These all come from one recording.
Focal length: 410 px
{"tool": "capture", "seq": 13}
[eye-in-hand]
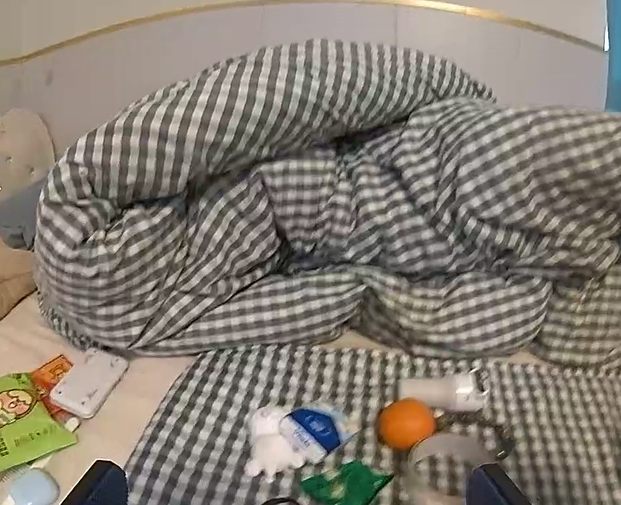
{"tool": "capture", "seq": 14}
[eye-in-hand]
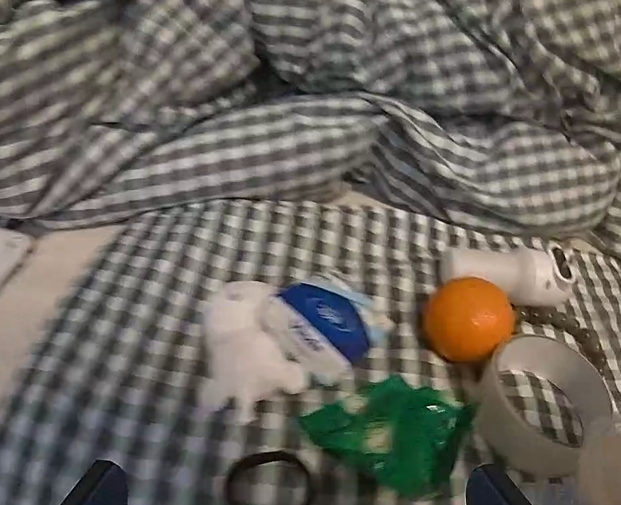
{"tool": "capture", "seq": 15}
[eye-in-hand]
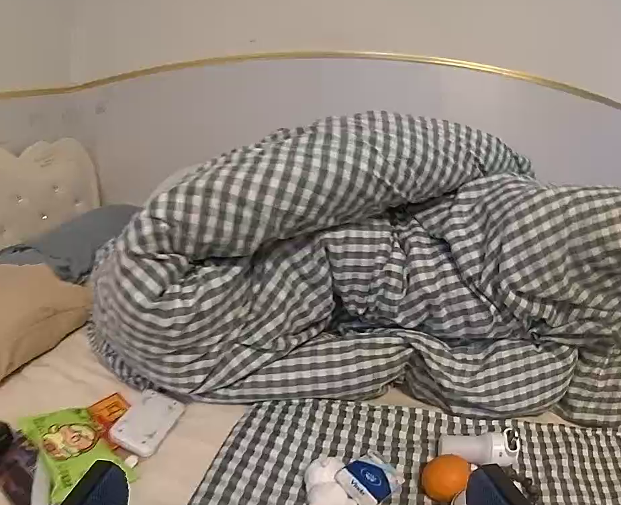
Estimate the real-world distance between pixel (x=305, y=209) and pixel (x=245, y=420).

Roughly 27.0 centimeters in a straight line.

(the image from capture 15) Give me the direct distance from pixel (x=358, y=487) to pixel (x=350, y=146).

Estimated: 37.6 centimeters.

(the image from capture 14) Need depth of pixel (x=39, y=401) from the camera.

It's roughly 17.4 centimeters from the lens.

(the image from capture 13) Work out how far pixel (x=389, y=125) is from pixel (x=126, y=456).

About 51.3 centimeters apart.

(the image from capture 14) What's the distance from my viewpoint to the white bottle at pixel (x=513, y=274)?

It's roughly 26.5 centimeters from the lens.

